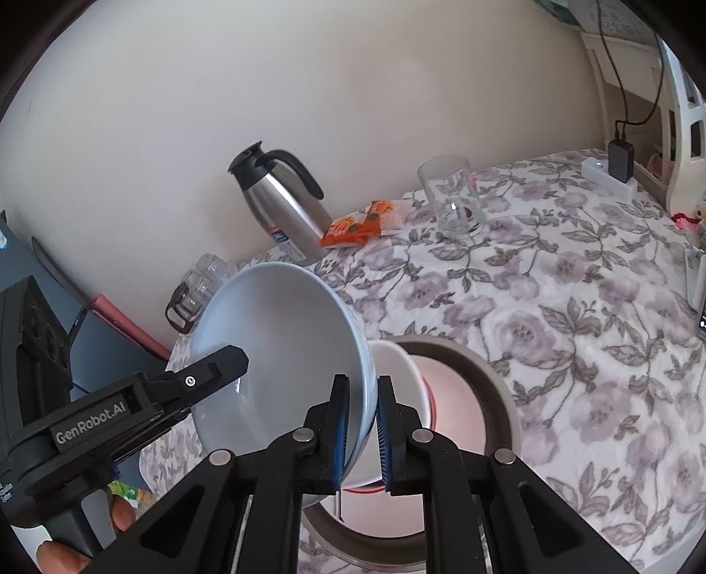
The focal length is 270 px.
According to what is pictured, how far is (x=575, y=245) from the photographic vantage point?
0.906ft

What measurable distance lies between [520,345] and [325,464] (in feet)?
0.880

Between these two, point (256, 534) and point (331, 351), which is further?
point (331, 351)

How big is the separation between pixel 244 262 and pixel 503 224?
71.3 cm

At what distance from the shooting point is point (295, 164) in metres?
0.404

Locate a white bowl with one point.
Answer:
(397,375)

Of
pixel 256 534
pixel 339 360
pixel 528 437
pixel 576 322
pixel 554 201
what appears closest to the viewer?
pixel 256 534

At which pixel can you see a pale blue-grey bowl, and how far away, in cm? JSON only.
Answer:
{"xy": [283, 336], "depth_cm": 15.1}

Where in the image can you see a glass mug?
(455, 198)

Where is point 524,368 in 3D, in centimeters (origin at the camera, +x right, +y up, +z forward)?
(17.6, -6.0, 24.4)

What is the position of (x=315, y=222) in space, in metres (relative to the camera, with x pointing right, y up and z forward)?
(-0.085, 0.177, 0.515)

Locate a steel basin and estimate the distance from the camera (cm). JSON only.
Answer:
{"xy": [499, 389], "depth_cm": 19.5}

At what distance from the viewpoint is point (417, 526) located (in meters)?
0.160

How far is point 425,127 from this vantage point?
0.446m

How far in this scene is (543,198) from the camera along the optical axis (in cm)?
34.5

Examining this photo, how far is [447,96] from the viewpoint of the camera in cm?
38.3

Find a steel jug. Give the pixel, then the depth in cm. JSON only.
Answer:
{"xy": [283, 207], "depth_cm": 47.3}

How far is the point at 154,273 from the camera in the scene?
871 mm

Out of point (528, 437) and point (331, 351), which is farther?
point (528, 437)

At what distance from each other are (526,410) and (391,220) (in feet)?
1.200

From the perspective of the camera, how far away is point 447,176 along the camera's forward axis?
31.9 cm

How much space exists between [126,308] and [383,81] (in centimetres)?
158.8
